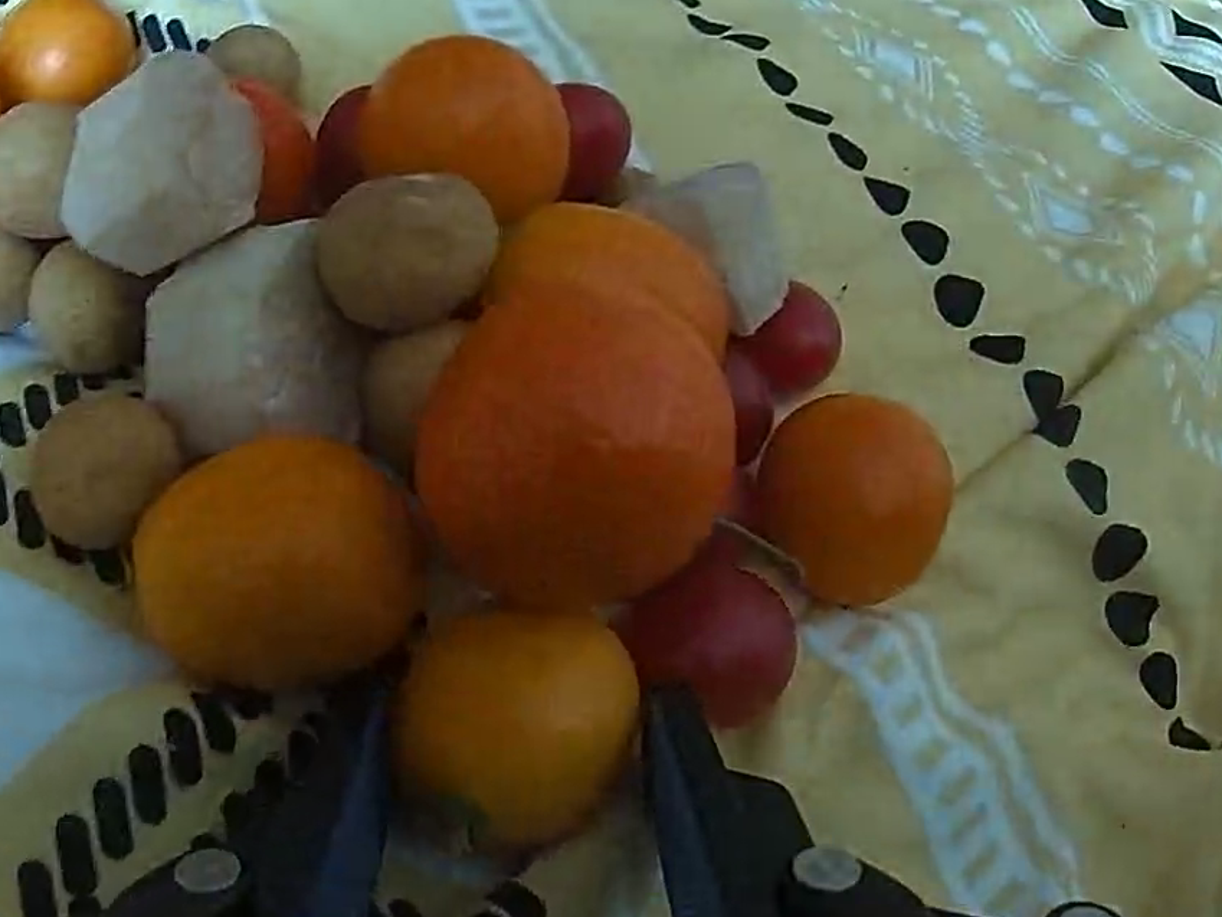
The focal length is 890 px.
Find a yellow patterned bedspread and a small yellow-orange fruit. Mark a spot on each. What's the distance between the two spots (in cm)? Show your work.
Yellow patterned bedspread: at (1035, 128), depth ≈ 29.9 cm
Small yellow-orange fruit: at (513, 724), depth ≈ 10.2 cm
Offset across the image ≈ 27.1 cm
Depth offset = 29.9 - 10.2 = 19.7 cm
Total distance = sqrt(offset across the image^2 + depth offset^2) = sqrt(27.1^2 + 19.7^2) = 33.5 cm
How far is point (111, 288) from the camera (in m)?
0.129
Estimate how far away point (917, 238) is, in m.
0.217
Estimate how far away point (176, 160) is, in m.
0.116
